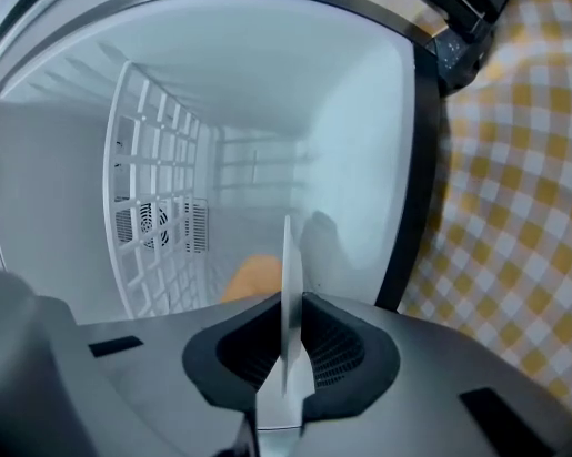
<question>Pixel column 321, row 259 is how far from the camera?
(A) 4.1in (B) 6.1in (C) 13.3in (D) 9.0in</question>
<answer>(B) 6.1in</answer>
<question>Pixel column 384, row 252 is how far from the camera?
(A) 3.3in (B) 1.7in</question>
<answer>(A) 3.3in</answer>
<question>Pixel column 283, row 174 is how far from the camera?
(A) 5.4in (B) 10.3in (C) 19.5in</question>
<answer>(B) 10.3in</answer>
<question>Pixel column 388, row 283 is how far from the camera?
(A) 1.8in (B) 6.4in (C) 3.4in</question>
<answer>(C) 3.4in</answer>
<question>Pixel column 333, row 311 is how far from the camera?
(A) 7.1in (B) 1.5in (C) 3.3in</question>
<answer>(C) 3.3in</answer>
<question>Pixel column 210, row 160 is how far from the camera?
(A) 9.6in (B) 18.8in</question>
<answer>(A) 9.6in</answer>
